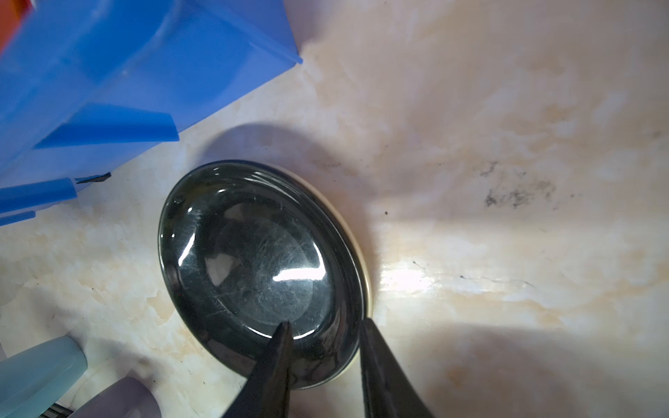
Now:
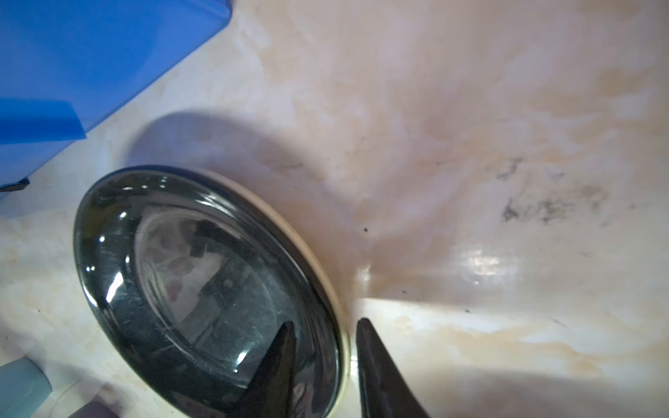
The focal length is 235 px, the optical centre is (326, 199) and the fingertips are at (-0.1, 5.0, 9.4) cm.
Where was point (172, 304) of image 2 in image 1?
[226, 275]
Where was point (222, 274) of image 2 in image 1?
[271, 248]
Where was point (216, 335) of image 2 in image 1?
[260, 301]
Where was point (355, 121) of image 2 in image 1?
[381, 134]
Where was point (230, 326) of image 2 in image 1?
[273, 292]
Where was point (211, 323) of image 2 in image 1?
[257, 290]
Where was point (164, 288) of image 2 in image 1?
[221, 261]
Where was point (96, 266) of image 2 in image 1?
[174, 237]
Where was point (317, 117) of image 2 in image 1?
[354, 130]
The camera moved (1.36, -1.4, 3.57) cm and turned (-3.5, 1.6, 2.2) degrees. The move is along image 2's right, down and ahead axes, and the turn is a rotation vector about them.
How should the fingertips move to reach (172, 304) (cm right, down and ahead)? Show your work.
Match in image 1: (226, 275)
Lens distortion: small
With the camera's turn undone = (226, 275) rotated by (3.5, -1.6, -2.2) degrees = (223, 264)
Parallax in x = 223 − 172 = 51 px
Pixels from centre = 223 − 326 = -103 px
Depth = (focal length × move right − pixels from centre × move ahead) ÷ parallax = (235 × 1.36 − (-103) × 3.57) ÷ 51 = (319.6 − (-367.71)) ÷ 51 = 687.31 ÷ 51 = 13.5 cm
Right of the camera ≈ -8.8 cm
Down from the camera ≈ 5.7 cm
Offset = (right, down, depth) − fingertips = (-8.8, 5.7, 13.5) − (-0.1, 5.0, 9.4) = (-8.7, 0.7, 4.1) cm
Would the fingertips close on that exact spot? no
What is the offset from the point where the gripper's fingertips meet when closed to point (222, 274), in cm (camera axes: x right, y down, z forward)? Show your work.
Match in image 1: (271, 248)
Lens distortion: small
With the camera's turn undone = (271, 248) rotated by (3.5, -1.6, -2.2) degrees = (266, 236)
Parallax in x = 266 − 222 = 44 px
Pixels from centre = 266 − 326 = -60 px
Depth = (focal length × move right − pixels from centre × move ahead) ÷ parallax = (235 × 1.36 − (-60) × 3.57) ÷ 44 = (319.6 − (-214.2)) ÷ 44 = 533.8 ÷ 44 = 12.1 cm
Right of the camera ≈ -5.4 cm
Down from the camera ≈ 3.6 cm
Offset = (right, down, depth) − fingertips = (-5.4, 3.6, 12.1) − (-0.1, 5.0, 9.4) = (-5.3, -1.4, 2.7) cm
Would the fingertips close on that exact spot? no
